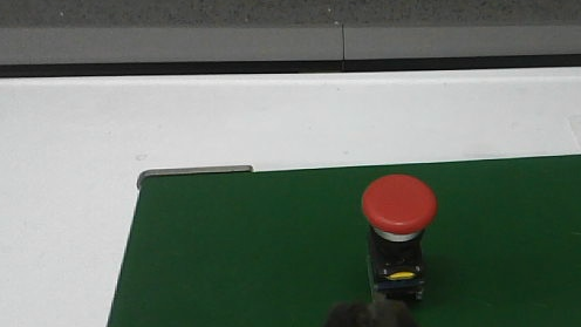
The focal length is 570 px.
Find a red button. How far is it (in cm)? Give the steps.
Position in the image: (401, 205)
Endpoints: (362, 204), (436, 204)
Size in the image = 436 − 362 = 74 px
Actual size ≈ 3.7 cm
Depth = focal length × actual size ÷ size in the image = 570 × 3.7 ÷ 74 = 28.5 cm
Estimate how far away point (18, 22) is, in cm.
53.5
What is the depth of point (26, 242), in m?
0.45
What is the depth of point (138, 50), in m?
0.57
